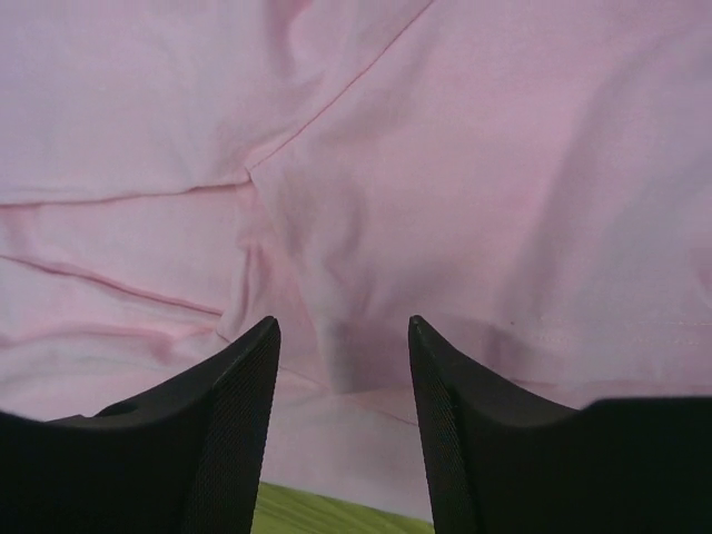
**Report the depth value at pixel (366, 501). Measure in millimeters. Roughly is fine. Format: JSON**
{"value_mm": 197}

**Report the depth value at pixel (408, 47). Measure in millimeters. Roughly is fine. Format: JSON**
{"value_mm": 176}

**Report the depth value at pixel (395, 314). Measure in millimeters. Roughly is fine. Format: JSON**
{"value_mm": 189}

**Report the depth value at pixel (23, 196). Measure in millimeters. Roughly is fine. Format: JSON**
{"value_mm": 232}

